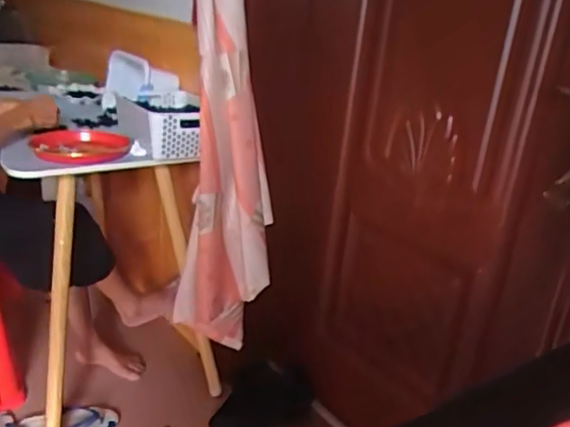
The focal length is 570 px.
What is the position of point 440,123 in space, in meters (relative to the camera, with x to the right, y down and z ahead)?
(0.322, -0.187, 1.169)

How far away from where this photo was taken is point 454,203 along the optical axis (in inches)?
46.50

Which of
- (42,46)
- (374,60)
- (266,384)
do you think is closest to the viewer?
(374,60)

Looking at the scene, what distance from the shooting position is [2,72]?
2.122 m

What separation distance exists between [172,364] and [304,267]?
54.5cm

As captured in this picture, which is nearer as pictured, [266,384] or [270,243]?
[270,243]

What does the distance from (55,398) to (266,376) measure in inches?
23.49

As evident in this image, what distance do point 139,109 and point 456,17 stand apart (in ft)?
2.557

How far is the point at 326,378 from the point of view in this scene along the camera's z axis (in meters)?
1.616

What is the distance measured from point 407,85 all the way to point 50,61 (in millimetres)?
1392

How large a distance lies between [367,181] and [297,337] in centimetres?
50.0

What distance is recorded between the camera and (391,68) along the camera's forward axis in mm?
1292

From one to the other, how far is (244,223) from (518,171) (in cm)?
63.4

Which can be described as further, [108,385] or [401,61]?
[108,385]

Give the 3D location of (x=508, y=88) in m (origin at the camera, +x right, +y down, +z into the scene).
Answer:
(0.402, -0.225, 1.014)

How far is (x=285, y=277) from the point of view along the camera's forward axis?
1548mm

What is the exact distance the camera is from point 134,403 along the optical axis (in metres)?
1.617

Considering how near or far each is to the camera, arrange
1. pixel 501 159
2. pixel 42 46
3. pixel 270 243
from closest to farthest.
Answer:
pixel 501 159 → pixel 270 243 → pixel 42 46

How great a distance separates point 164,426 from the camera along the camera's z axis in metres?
1.573

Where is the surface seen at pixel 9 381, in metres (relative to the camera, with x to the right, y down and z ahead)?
(-0.745, 0.455, 1.530)

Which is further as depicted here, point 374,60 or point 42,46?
point 42,46

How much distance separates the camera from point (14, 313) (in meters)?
1.813

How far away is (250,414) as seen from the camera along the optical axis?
5.153 ft
